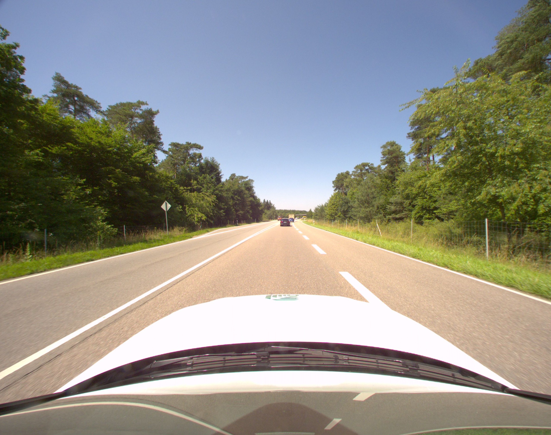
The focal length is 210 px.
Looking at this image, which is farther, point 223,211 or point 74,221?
point 223,211

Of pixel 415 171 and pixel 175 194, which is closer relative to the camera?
pixel 175 194

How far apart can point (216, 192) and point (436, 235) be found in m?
33.3

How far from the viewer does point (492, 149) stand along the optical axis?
26.3 ft

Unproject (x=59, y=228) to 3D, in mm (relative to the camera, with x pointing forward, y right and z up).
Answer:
(11109, -11831, -651)

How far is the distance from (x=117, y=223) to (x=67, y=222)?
6.40m

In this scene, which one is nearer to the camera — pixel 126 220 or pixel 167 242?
pixel 167 242

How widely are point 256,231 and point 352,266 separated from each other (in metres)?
17.7

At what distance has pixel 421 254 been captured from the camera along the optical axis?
787 cm

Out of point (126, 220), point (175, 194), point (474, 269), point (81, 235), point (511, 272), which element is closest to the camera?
point (511, 272)

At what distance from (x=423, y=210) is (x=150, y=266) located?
31.5 metres

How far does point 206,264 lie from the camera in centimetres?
674

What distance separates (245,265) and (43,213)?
1390 centimetres

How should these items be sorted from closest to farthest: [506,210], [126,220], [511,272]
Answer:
1. [511,272]
2. [506,210]
3. [126,220]

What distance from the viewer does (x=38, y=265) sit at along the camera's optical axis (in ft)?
20.7

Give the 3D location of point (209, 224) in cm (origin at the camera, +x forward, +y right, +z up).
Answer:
(3894, -1314, -152)

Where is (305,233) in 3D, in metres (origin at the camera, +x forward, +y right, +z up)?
(19.47, 2.49, -1.63)

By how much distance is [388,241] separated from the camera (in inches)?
474

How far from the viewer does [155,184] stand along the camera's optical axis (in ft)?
75.5

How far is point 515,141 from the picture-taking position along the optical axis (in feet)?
25.2

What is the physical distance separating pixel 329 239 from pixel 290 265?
26.9 ft

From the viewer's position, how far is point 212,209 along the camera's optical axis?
3691 cm

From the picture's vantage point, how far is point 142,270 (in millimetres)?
5981
